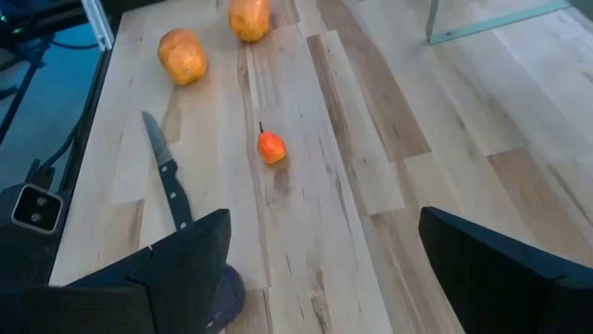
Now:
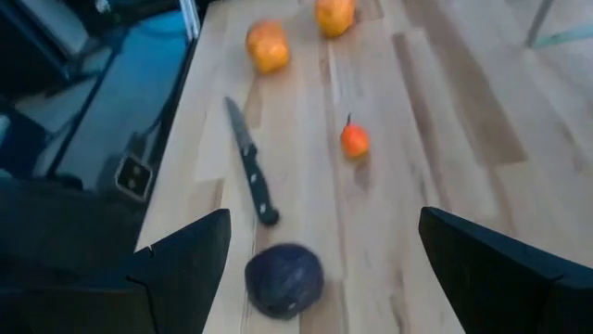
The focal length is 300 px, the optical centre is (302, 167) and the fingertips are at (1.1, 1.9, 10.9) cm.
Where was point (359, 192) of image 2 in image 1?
[279, 198]
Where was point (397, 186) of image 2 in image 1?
[315, 188]
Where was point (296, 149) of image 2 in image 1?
[217, 161]
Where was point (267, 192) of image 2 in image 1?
[187, 208]
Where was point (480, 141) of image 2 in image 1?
[390, 137]
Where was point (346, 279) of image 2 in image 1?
[270, 286]
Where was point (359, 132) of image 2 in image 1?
[274, 139]
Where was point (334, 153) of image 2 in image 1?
[255, 160]
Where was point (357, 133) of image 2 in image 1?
[272, 140]
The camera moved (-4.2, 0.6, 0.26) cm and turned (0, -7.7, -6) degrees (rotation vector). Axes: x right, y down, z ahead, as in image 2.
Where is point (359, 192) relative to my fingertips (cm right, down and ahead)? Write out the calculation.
In image 1: (279, 198)
Lens distortion: small
With the camera's turn undone = (279, 198) rotated by (0, 7.7, 6) degrees = (316, 197)
Disparity in x = 316 − 359 = -43 px
Pixels from centre = 316 − 302 = 14 px
Depth = (focal length × move right − pixels from centre × move ahead) ÷ disparity = (300 × (-4.2) − 14 × 0.26) ÷ (-43) = (-1260 − 3.64) ÷ (-43) = -1263.64 ÷ (-43) = 29.4 cm
Right of the camera = (x − centre x) × depth ÷ focal length = (359 − 302) × 29.4 ÷ 300 = 5.6 cm
Down from the camera = (y − centre y) × depth ÷ focal length = (192 − 167) × 29.4 ÷ 300 = 2.5 cm
From the fingertips = (right, down, depth) − fingertips = (5.6, 2.5, 29.4) − (1.1, 1.9, 10.9) = (4.5, 0.6, 18.5) cm
Between the fingers? no
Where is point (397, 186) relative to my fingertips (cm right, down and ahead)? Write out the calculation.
In image 1: (315, 188)
Lens distortion: small
With the camera's turn undone = (315, 188) rotated by (0, 7.7, 6) degrees = (353, 192)
Disparity in x = 353 − 397 = -44 px
Pixels from centre = 353 − 302 = 51 px
Depth = (focal length × move right − pixels from centre × move ahead) ÷ disparity = (300 × (-4.2) − 51 × 0.26) ÷ (-44) = (-1260 − 13.26) ÷ (-44) = -1273.26 ÷ (-44) = 28.9 cm
Right of the camera = (x − centre x) × depth ÷ focal length = (397 − 302) × 28.9 ÷ 300 = 9.2 cm
Down from the camera = (y − centre y) × depth ÷ focal length = (186 − 167) × 28.9 ÷ 300 = 1.8 cm
From the fingertips = (right, down, depth) − fingertips = (9.2, 1.8, 28.9) − (1.1, 1.9, 10.9) = (8.1, -0.1, 18.0) cm
Between the fingers? no
